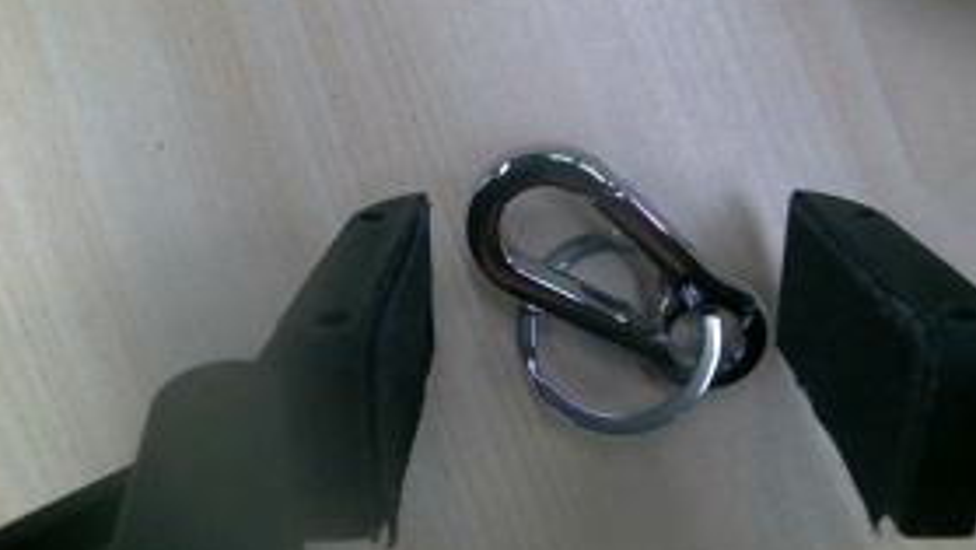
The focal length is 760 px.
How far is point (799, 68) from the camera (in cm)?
12.0
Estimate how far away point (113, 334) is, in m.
0.12
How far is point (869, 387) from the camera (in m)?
0.08
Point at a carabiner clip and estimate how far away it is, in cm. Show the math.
Location: (564, 169)
Endpoints: (487, 172), (737, 381)
Apparent span = √((737 − 487)² + (381 − 172)²) = 326 px
True span ≈ 5.0 cm
Depth = focal length × true span ÷ apparent span = 760 × 5.0 ÷ 326 = 11.7 cm
